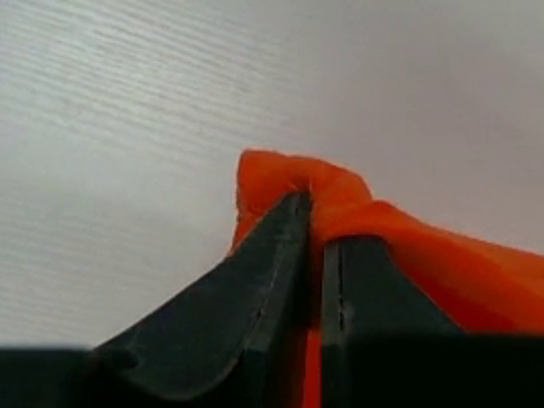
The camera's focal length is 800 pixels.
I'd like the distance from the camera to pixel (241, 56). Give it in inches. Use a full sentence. The z-distance from the camera to pixel (241, 56) is 14.1 in.
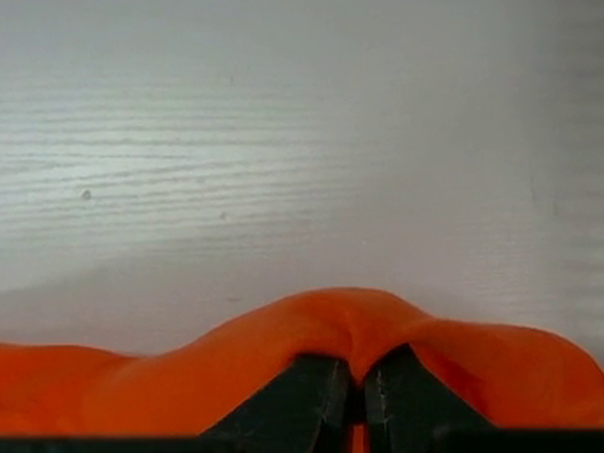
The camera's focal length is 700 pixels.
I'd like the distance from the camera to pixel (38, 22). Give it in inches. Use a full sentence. The z-distance from the camera to pixel (38, 22) is 13.4 in.
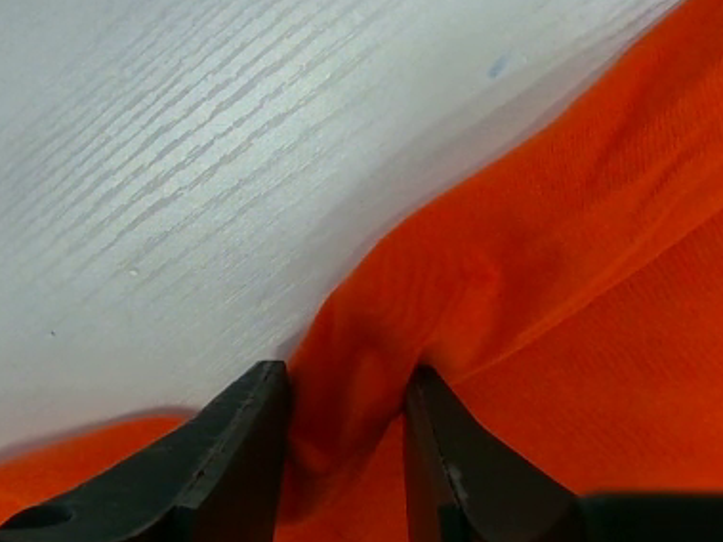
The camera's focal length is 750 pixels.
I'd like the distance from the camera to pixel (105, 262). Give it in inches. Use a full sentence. The z-distance from the camera to pixel (105, 262) is 5.9 in.
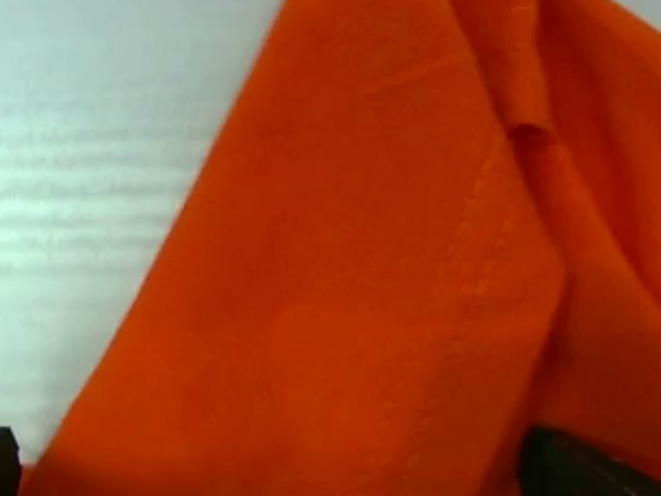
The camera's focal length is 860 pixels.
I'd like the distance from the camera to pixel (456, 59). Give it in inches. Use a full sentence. The z-distance from the camera to pixel (456, 59) is 5.7 in.
